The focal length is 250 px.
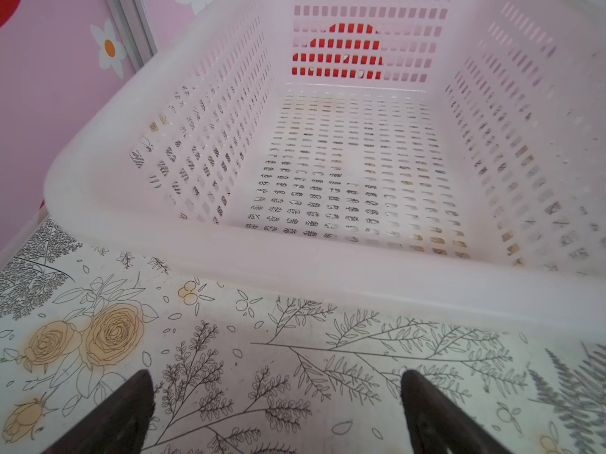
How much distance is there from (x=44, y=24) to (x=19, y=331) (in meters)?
0.29

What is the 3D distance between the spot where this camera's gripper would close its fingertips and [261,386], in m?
0.06

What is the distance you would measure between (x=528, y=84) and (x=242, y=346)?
0.27 meters

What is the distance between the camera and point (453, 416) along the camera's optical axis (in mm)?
71

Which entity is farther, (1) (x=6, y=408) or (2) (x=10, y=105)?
(2) (x=10, y=105)

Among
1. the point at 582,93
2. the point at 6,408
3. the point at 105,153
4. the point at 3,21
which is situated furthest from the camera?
the point at 3,21

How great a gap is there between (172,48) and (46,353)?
0.20 m

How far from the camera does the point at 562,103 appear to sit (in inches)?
7.08

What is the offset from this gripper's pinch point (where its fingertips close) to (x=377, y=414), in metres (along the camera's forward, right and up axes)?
(0.047, 0.050, -0.040)

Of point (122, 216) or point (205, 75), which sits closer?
point (122, 216)

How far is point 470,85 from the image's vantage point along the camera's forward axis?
271 mm

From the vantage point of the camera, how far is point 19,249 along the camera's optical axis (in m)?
0.19

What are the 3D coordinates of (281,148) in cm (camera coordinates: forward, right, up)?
(26.2, -2.4, 7.4)

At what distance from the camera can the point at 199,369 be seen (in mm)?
144

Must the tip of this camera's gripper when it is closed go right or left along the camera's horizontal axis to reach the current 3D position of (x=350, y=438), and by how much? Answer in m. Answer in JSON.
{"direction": "right", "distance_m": 0.034}

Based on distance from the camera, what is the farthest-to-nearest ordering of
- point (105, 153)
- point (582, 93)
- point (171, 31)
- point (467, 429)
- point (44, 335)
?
point (171, 31), point (582, 93), point (44, 335), point (105, 153), point (467, 429)

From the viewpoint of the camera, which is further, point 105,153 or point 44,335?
point 44,335

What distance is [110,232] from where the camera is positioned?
0.07 meters

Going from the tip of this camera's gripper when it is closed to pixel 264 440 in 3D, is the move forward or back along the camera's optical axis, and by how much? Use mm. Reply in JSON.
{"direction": "forward", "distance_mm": 36}

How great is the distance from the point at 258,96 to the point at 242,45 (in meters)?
0.04

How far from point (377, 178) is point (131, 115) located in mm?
194

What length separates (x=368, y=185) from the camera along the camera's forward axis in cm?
23.5

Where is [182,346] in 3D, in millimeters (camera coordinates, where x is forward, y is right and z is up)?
(151, -77, -71)

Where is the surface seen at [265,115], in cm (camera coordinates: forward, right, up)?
(28.7, -4.4, 11.6)

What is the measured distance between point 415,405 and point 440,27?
0.35m

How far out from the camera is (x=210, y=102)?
0.18 meters

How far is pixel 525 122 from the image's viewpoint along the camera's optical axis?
20.2cm
